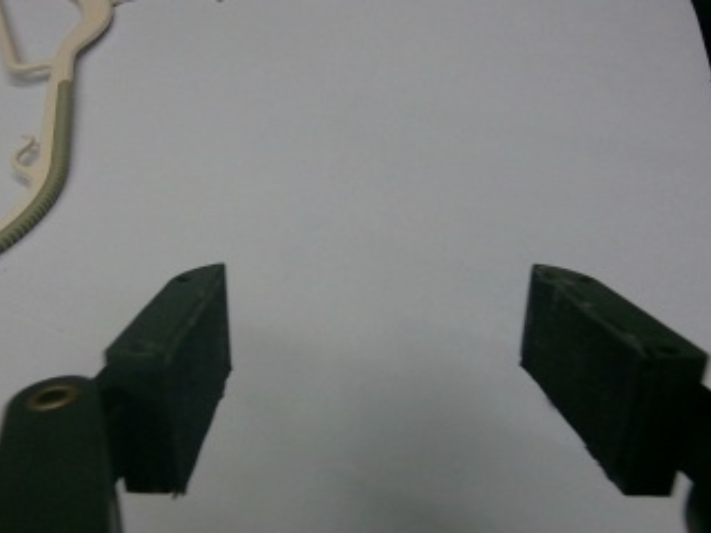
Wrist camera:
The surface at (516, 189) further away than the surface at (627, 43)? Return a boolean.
False
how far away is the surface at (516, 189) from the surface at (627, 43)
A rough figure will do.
16 cm
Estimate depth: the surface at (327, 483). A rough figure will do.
14 cm
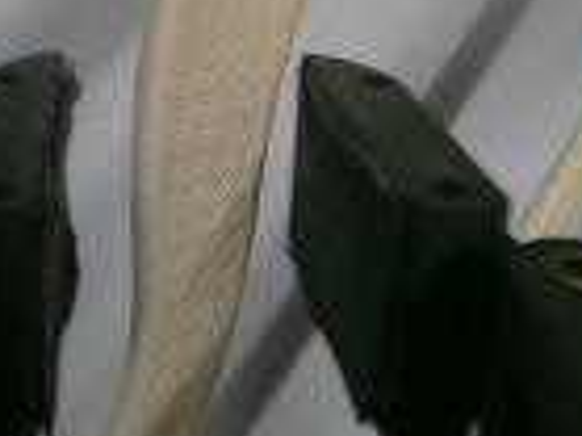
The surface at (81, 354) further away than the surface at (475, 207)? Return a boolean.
True
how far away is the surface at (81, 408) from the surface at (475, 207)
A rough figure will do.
8 cm
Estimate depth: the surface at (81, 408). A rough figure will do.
14 cm
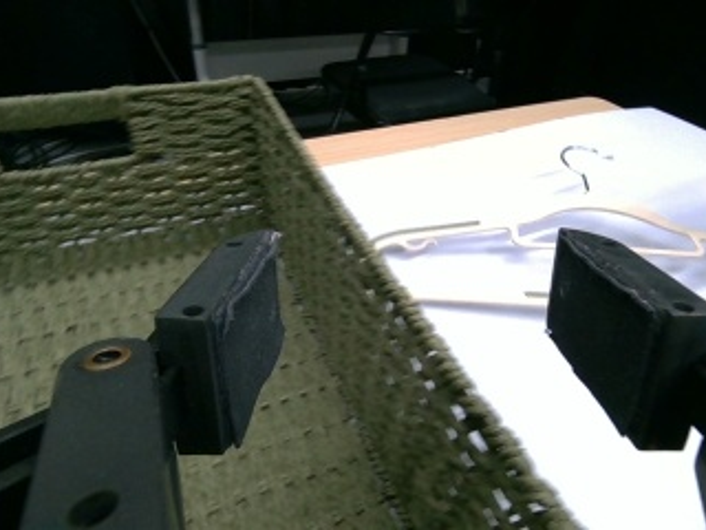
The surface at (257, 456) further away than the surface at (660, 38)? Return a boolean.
False
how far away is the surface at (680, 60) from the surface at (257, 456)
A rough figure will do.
149 cm
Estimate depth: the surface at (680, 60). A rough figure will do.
122 cm
